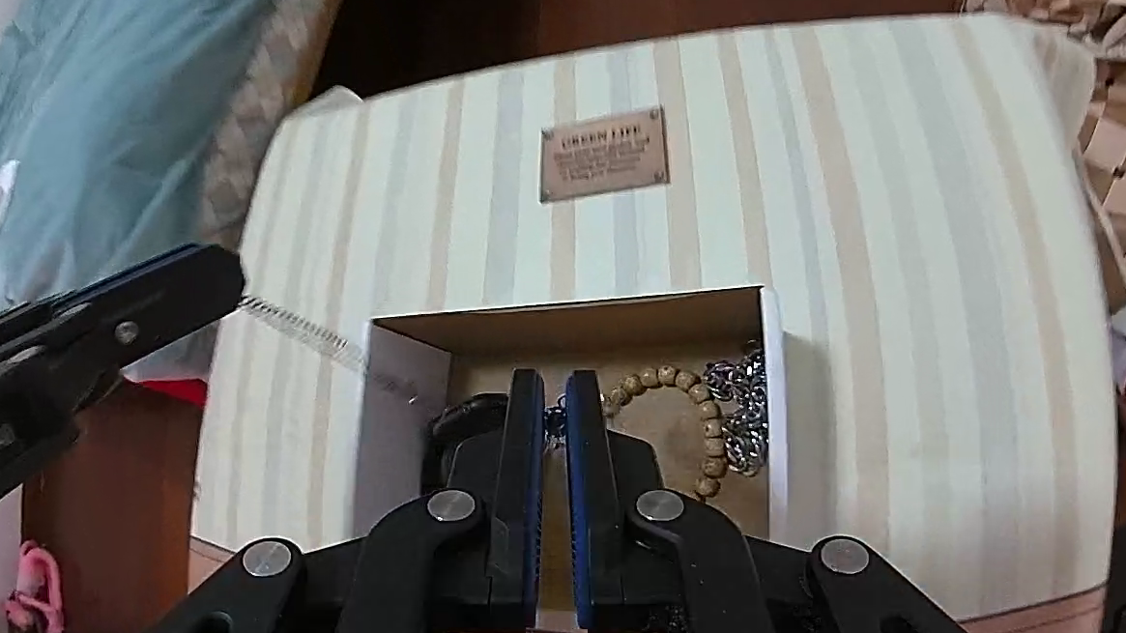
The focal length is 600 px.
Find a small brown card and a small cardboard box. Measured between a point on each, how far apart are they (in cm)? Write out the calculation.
Small brown card: at (602, 156), depth ≈ 33.2 cm
Small cardboard box: at (451, 356), depth ≈ 31.6 cm
Offset across the image ≈ 13.7 cm
Depth offset = 33.2 − 31.6 = 1.6 cm
Total distance = √(offset across the image² + depth offset²) = √(13.7² + 1.6²) = 13.8 cm
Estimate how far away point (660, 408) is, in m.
0.265
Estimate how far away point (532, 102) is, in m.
0.366
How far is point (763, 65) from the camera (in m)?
0.311
